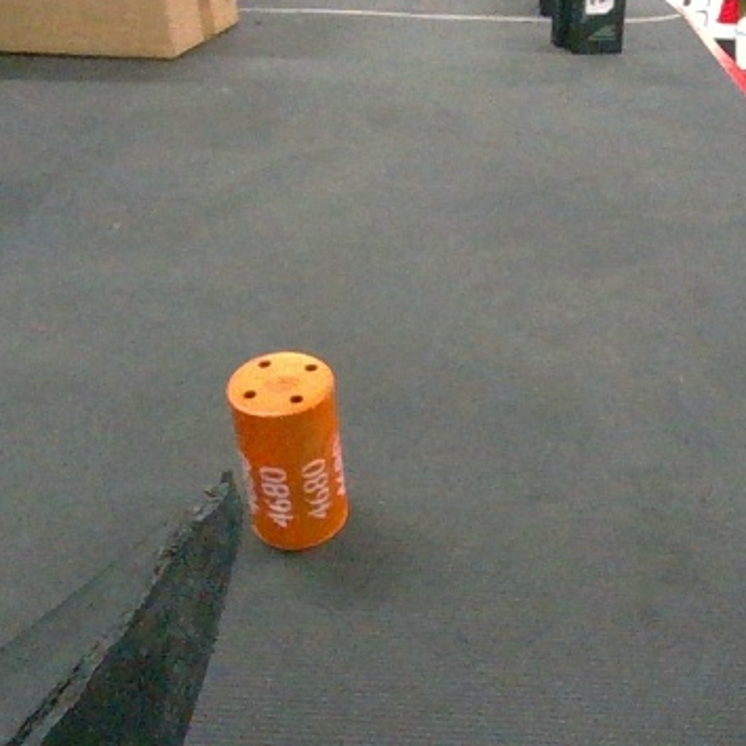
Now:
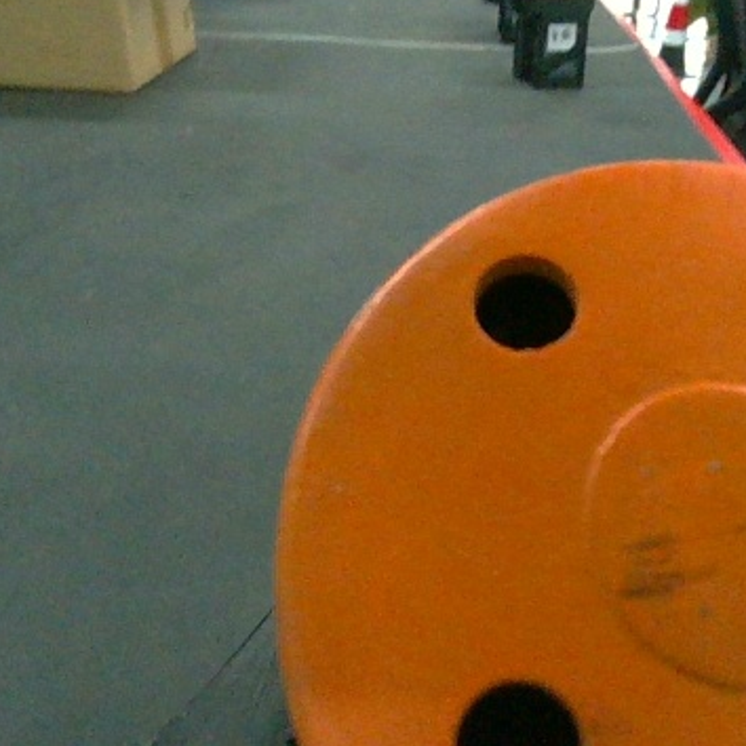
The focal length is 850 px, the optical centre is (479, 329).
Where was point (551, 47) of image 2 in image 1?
[588, 11]
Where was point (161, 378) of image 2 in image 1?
[180, 297]
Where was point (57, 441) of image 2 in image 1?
[75, 349]
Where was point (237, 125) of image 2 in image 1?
[272, 85]
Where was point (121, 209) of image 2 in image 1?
[153, 155]
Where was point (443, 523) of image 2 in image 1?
out of view
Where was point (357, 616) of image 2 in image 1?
out of view
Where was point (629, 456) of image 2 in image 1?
moved
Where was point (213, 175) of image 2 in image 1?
[246, 127]
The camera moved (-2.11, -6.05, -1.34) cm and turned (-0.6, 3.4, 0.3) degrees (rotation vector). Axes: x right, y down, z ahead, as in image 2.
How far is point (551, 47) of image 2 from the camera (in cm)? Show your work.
In image 1: (588, 11)
Lens distortion: small
Corrected for the turn = (588, 11) rotated by (0.6, -3.4, -0.3) degrees = (536, 2)
Shift in y = 2 - 47 = -45 px
Pixels from centre = 2 - 329 = -327 px
Depth = (focal length · move down - pixels from centre · move ahead) / shift = (850 · (-6.05) - (-327) · (-1.34)) / (-45) = (-5142.5 - 438.18) / (-45) = -5580.68 / (-45) = 124.0 cm
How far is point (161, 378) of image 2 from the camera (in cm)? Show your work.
In image 1: (180, 297)
Lens distortion: small
Corrected for the turn = (180, 297) rotated by (0.6, -3.4, -0.3) degrees = (122, 289)
Shift in y = 289 - 378 = -89 px
Pixels from centre = 289 - 329 = -40 px
Depth = (focal length · move down - pixels from centre · move ahead) / shift = (850 · (-6.05) - (-40) · (-1.34)) / (-89) = (-5142.5 - 53.6) / (-89) = -5196.1 / (-89) = 58.4 cm
